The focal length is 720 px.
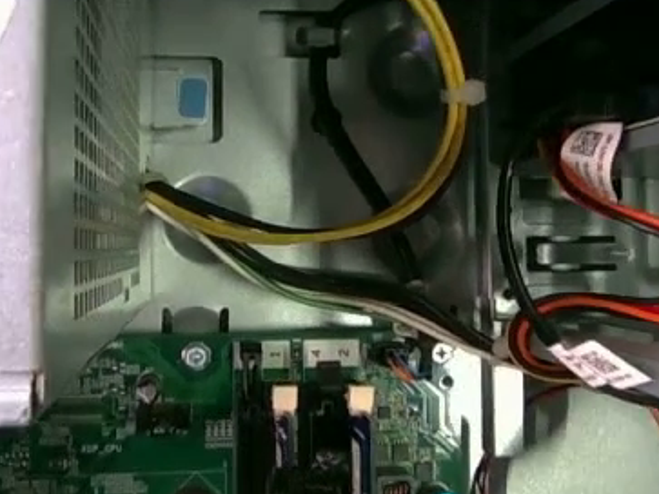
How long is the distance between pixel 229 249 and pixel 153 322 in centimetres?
3.7

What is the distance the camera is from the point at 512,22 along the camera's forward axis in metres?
0.231

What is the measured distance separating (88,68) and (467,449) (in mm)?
179

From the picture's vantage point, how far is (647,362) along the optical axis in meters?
0.151

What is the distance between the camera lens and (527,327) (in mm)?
198

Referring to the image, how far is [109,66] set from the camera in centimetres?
12.1

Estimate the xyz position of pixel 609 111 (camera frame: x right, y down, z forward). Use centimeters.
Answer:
(6.2, -3.0, 16.4)

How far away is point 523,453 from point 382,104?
4.80 inches

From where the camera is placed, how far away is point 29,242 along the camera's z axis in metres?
0.066

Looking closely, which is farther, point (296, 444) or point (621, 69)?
point (296, 444)

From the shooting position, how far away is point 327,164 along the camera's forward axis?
227mm

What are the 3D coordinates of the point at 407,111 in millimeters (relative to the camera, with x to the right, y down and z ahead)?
(25, -43, 232)

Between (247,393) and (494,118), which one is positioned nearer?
(247,393)

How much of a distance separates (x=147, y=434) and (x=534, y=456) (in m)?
0.125

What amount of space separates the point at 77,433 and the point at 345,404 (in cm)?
7.7

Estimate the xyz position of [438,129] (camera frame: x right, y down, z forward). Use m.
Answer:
(0.034, -0.038, 0.233)

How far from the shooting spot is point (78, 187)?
0.088m

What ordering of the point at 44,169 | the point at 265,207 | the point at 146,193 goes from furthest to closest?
the point at 265,207, the point at 146,193, the point at 44,169

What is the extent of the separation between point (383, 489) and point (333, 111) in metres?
0.114

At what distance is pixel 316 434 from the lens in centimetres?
20.3

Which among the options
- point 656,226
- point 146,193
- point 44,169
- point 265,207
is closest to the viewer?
point 44,169

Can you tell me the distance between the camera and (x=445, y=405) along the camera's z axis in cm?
22.3

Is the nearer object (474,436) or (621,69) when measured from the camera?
(621,69)
